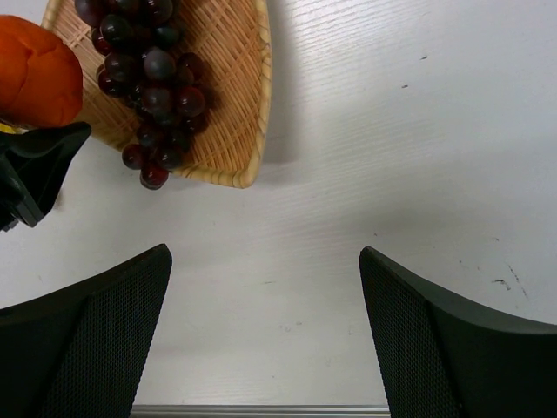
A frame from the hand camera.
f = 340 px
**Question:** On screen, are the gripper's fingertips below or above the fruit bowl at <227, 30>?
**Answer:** below

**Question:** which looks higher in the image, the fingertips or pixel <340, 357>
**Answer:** the fingertips

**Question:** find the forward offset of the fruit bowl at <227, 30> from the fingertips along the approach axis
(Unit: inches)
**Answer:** 7.2 in

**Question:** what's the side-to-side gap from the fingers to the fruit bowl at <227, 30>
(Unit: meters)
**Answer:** 0.033 m left

